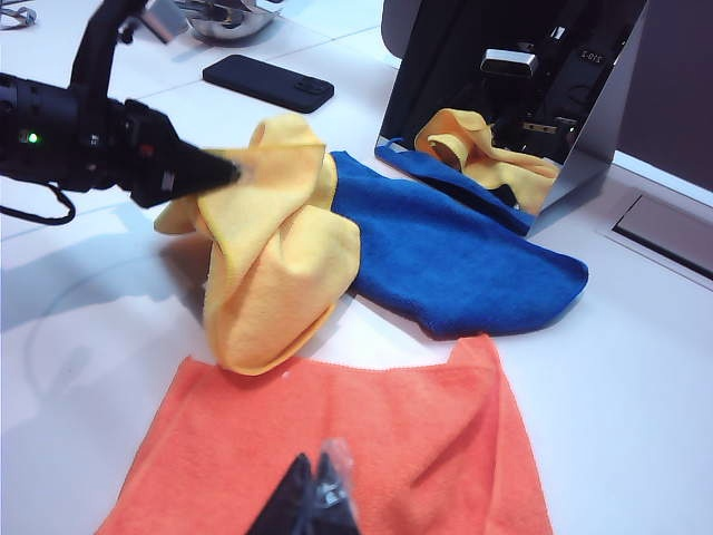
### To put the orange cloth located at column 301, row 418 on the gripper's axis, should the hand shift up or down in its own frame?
Down

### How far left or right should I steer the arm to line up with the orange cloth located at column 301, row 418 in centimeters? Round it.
Left 3 cm

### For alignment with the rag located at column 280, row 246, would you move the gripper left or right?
Left

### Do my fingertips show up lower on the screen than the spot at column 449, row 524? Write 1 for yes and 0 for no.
0

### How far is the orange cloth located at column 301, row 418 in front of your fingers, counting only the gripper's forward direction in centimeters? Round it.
16 cm

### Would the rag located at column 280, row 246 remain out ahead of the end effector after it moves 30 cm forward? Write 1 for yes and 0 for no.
0

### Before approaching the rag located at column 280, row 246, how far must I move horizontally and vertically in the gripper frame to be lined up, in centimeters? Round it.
Left 5 cm and down 9 cm

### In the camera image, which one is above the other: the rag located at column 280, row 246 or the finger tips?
The rag located at column 280, row 246

